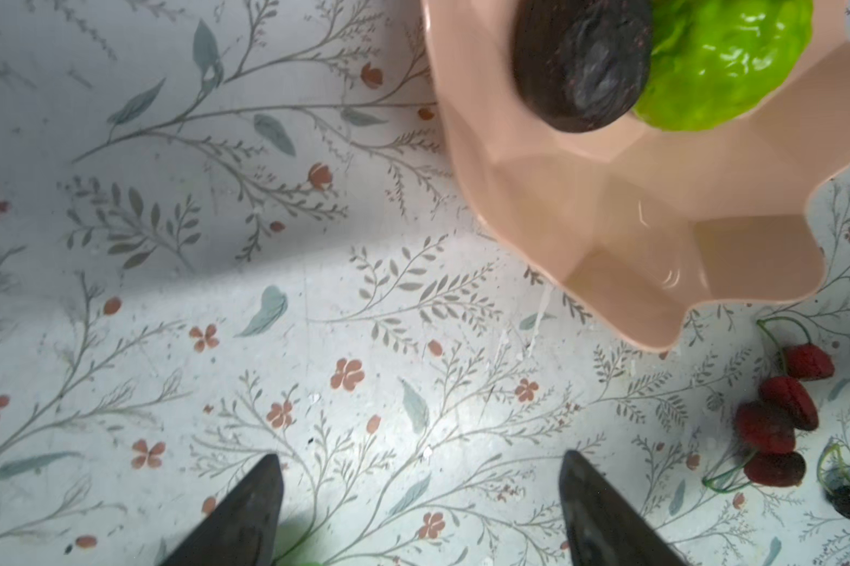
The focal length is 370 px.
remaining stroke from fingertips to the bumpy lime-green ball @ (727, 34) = 5 inches
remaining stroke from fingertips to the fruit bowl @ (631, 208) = 5 inches
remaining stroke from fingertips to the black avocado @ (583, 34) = 4 inches
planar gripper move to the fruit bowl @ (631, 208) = right by 5 inches / up by 1 inch
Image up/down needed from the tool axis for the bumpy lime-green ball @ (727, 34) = up
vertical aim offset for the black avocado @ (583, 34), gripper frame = up by 4 inches
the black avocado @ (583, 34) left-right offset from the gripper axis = right by 3 inches
